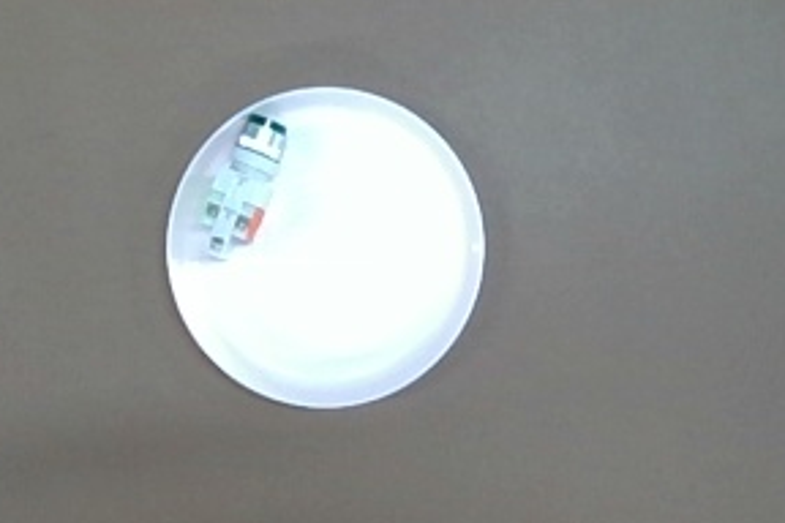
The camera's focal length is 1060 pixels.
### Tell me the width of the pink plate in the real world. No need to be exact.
186 millimetres.

